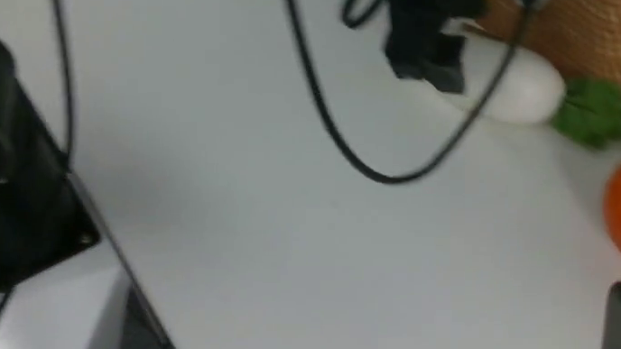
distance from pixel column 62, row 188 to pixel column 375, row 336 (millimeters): 248
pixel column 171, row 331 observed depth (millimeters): 546
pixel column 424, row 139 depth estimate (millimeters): 626
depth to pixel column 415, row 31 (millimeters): 528
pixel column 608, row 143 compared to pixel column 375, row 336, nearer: pixel column 375, row 336
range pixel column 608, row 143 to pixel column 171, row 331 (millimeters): 340
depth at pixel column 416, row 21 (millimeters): 524
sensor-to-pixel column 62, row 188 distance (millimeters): 594
